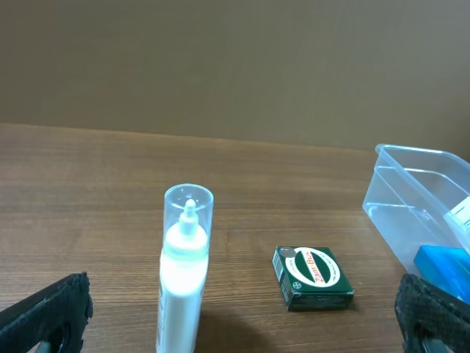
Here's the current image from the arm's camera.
**Question:** Does dragging the green box near (317, 289) rightward take it away from the middle of the image?
**Answer:** yes

**Question:** If you cut the photo in half but wanted to keep the green box near (317, 289), which half would you throw away, left or right?
**Answer:** left

